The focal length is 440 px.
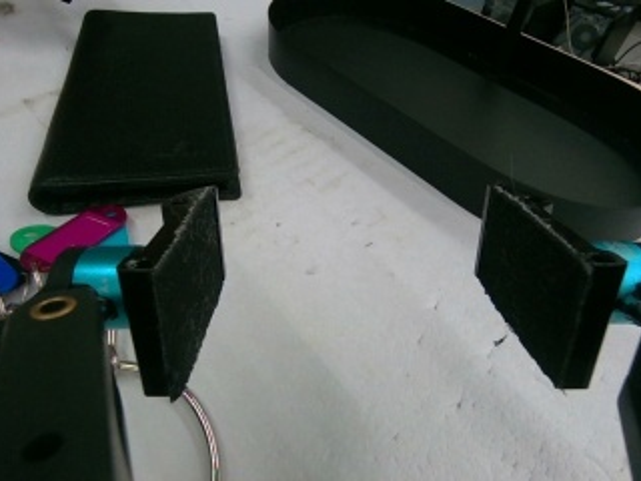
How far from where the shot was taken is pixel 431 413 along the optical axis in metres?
0.16

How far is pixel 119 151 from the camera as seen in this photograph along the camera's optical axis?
0.699ft

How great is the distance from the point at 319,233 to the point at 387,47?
0.701 ft

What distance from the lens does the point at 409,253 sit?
0.21m

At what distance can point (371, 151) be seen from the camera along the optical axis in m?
0.26

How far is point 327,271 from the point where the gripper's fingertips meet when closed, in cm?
8.3

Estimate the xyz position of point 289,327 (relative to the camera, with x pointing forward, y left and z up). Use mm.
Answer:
(174, 12, -35)

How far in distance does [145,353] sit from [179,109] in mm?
195

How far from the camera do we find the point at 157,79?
0.26 meters

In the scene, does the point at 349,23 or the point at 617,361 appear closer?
the point at 617,361

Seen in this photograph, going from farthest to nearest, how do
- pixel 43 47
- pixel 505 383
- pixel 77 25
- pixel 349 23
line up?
1. pixel 349 23
2. pixel 77 25
3. pixel 43 47
4. pixel 505 383

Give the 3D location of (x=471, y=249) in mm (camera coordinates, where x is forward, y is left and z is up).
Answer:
(212, -73, -4)

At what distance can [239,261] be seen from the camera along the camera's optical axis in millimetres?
194

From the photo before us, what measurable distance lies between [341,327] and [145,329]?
0.364ft

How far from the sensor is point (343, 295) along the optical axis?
0.19 metres

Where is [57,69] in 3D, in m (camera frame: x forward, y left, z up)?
(0.285, 0.175, 0.114)

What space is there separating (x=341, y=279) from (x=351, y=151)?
9.4 centimetres

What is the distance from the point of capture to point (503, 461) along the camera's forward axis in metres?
0.15

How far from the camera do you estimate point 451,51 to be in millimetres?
352

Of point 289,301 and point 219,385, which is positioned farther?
point 289,301

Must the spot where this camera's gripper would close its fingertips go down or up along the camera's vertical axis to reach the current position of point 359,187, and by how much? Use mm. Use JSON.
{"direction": "up", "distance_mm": 35}

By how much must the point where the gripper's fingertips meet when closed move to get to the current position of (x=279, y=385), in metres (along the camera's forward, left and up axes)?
(0.046, 0.023, -0.046)

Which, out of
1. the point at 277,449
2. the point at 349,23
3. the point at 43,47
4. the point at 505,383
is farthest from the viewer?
the point at 349,23

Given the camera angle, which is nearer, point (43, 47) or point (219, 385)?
point (219, 385)

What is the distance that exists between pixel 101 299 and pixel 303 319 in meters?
0.11

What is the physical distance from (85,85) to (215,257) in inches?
8.04

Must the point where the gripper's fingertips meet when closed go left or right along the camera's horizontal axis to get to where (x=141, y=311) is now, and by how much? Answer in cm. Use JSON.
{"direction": "left", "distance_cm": 3.8}
